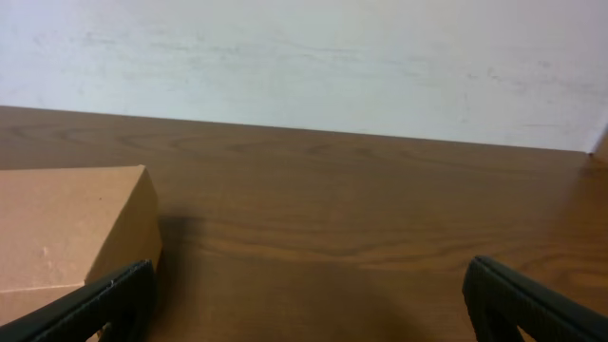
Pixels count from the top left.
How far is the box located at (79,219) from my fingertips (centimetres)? 18.5 centimeters
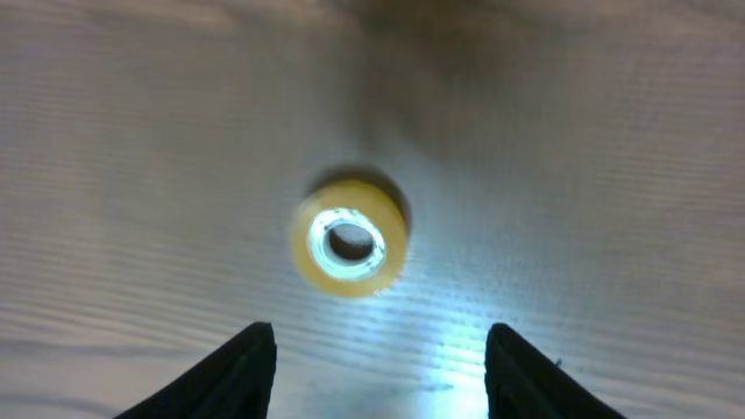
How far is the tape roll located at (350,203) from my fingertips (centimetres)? 8.4 centimeters
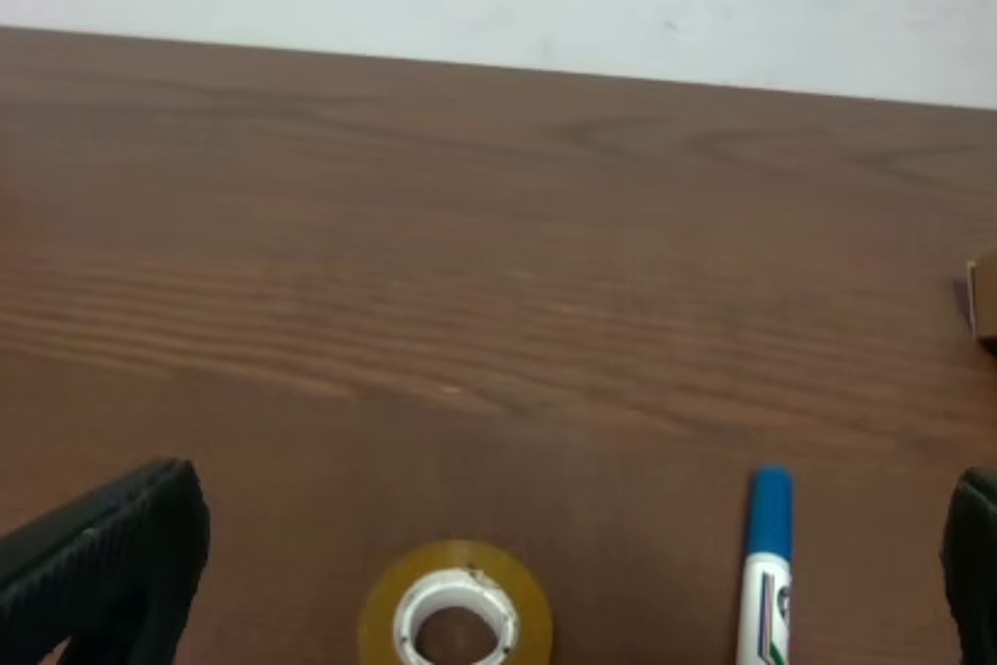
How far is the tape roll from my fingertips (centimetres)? 16.3 centimeters
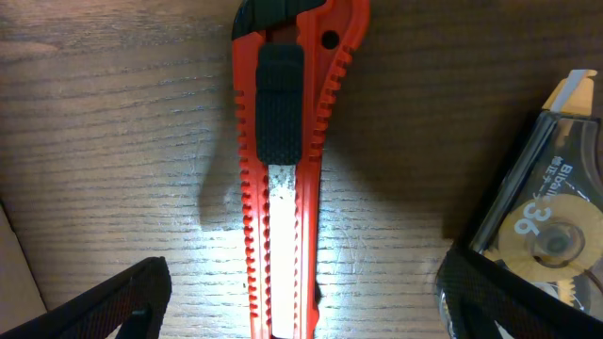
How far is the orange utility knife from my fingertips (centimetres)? 7.2 centimeters
